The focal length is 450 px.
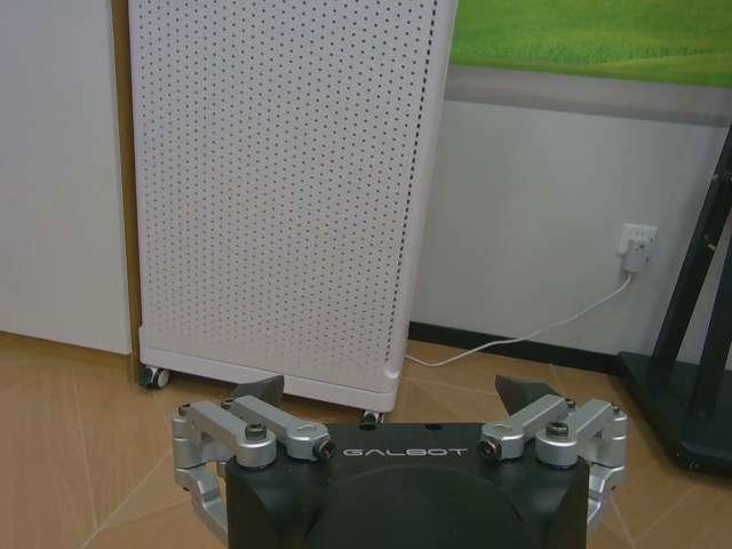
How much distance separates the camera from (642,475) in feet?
2.92

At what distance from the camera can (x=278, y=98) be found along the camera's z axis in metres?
0.76

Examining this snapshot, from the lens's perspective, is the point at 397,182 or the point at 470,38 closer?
the point at 397,182

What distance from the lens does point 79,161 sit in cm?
84.6

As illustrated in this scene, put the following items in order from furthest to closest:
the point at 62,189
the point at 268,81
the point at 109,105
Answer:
the point at 62,189 → the point at 109,105 → the point at 268,81

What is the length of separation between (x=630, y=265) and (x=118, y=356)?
4.187 feet

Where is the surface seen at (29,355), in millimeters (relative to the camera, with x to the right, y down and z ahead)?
(-796, 173, 1044)

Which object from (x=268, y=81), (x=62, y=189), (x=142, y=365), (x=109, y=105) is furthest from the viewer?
(x=142, y=365)

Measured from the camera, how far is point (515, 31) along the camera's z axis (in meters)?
1.09

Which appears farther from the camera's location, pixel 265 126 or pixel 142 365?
pixel 142 365

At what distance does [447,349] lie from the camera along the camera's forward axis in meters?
1.33

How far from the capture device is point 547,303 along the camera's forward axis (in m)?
1.27

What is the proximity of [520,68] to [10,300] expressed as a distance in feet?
4.26

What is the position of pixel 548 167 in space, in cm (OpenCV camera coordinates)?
(46.9, -29.7, 116.8)

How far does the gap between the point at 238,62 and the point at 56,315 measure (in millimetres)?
664

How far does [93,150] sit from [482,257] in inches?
37.82

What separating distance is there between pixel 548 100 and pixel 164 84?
0.89m

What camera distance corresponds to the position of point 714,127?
1.07m

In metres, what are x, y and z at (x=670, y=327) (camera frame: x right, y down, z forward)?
(0.755, 0.116, 1.113)

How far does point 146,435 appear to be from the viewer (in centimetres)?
83.8

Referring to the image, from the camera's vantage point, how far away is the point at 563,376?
1.25 m

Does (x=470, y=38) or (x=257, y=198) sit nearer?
(x=257, y=198)

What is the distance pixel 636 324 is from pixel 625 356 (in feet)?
0.35
